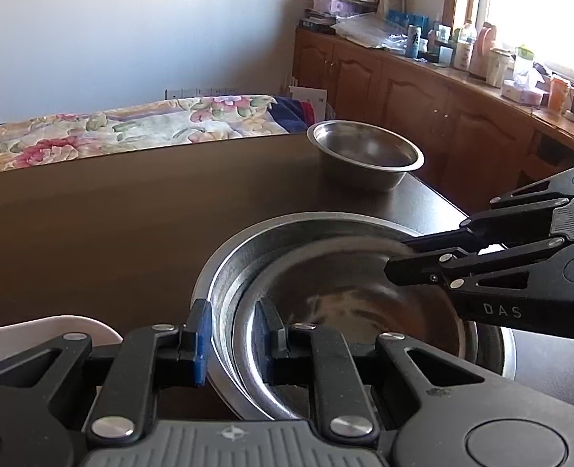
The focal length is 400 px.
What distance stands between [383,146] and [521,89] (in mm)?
1050

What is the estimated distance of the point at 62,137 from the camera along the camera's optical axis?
3.429 ft

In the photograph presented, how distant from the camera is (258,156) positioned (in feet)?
1.504

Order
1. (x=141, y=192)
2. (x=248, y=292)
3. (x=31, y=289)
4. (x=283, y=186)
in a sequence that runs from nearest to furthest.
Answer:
(x=248, y=292)
(x=31, y=289)
(x=141, y=192)
(x=283, y=186)

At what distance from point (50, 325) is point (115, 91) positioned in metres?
1.979

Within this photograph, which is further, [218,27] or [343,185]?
[218,27]

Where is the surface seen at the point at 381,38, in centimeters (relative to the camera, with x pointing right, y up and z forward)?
(43.7, 84.2, 159.6)

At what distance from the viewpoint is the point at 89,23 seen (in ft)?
5.205

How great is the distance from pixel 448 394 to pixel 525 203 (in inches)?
6.89

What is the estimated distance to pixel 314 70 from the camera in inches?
80.59

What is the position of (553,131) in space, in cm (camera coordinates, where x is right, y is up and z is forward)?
(82.2, 29.2, 100.0)

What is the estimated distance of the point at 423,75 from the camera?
4.652 ft

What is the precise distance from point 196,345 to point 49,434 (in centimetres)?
5.3

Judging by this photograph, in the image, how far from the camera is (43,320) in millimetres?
188

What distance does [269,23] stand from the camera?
6.650 feet

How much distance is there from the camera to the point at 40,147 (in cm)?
98.4

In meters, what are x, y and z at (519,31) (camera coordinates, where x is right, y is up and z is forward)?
(1.096, 0.890, 1.449)

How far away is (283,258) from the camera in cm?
20.7

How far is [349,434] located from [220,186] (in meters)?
0.351

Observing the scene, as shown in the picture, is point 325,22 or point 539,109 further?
point 325,22

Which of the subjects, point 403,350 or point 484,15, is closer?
point 403,350

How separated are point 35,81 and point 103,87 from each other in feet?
1.196

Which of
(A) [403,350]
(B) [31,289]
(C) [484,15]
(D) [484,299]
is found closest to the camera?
(A) [403,350]
